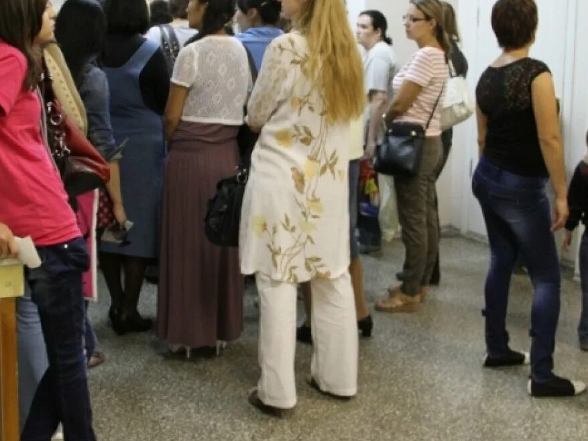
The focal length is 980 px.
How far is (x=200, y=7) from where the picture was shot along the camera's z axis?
3.64 metres

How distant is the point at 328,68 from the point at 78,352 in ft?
3.87

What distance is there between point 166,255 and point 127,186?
383 mm

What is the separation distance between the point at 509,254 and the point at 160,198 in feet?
4.64

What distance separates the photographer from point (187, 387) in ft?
11.6

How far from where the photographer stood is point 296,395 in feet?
11.2

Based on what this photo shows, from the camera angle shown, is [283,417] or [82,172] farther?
[283,417]

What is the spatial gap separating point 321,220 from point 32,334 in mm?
970

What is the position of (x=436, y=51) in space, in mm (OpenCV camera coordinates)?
(617, -728, 4202)

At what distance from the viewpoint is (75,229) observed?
2.41 metres

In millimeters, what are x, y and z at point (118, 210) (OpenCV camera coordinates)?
(-665, -40, 3731)

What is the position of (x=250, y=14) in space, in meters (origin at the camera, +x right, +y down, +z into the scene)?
(-0.18, -0.83, 3.95)

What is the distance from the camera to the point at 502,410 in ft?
11.0

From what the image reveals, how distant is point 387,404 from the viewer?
339cm

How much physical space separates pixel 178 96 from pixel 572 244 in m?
2.61

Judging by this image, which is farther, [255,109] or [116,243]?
[116,243]

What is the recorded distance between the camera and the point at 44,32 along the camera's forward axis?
2355mm

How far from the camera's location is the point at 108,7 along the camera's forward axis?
379cm

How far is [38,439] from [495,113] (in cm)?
180

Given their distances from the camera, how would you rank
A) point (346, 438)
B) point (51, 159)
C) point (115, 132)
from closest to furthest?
point (51, 159) → point (346, 438) → point (115, 132)

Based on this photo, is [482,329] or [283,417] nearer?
[283,417]

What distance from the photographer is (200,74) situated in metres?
3.58

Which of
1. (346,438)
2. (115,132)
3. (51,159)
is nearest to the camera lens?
(51,159)
